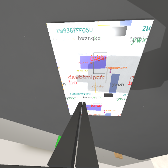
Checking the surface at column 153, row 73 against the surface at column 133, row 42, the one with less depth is the surface at column 133, row 42.
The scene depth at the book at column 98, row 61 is 0.124 metres.
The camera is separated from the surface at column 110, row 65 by 0.125 metres.
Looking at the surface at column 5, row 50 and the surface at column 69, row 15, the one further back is the surface at column 5, row 50.
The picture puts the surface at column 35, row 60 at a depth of 0.144 metres.
